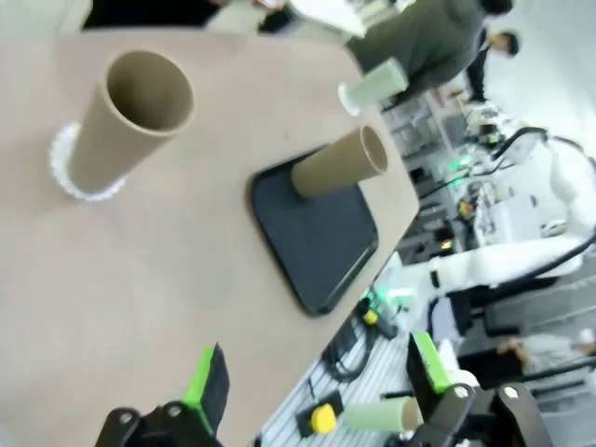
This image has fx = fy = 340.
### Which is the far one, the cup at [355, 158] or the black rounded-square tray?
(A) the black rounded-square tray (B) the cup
(A)

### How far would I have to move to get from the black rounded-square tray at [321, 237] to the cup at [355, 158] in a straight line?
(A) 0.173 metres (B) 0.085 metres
(A)

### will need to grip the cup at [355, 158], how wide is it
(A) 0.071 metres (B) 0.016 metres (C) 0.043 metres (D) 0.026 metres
(A)

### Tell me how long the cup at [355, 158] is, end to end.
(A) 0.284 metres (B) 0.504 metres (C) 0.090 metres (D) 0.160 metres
(D)

